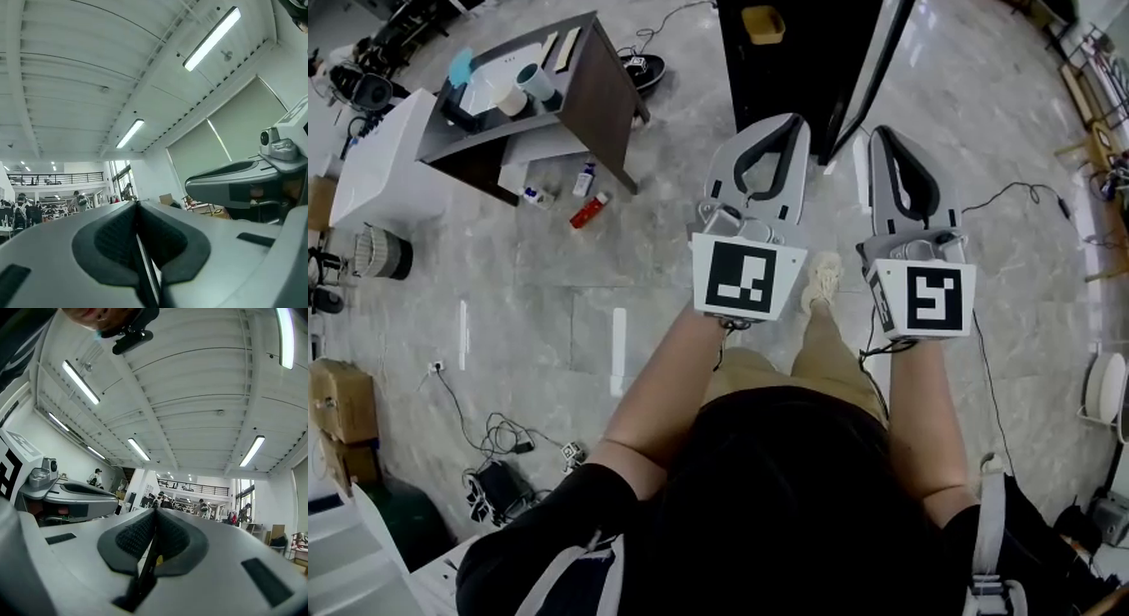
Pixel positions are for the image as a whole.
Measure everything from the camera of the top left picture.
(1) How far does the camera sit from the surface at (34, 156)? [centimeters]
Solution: 226.5 centimeters or so.
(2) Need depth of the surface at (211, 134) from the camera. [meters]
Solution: Close to 3.183 meters.
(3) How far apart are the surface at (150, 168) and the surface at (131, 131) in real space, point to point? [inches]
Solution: Around 95.2 inches.
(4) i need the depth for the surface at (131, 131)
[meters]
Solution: I'd say 2.528 meters.
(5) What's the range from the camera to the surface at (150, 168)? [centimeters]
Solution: Close to 464.7 centimeters.
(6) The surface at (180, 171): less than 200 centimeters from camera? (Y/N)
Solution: N
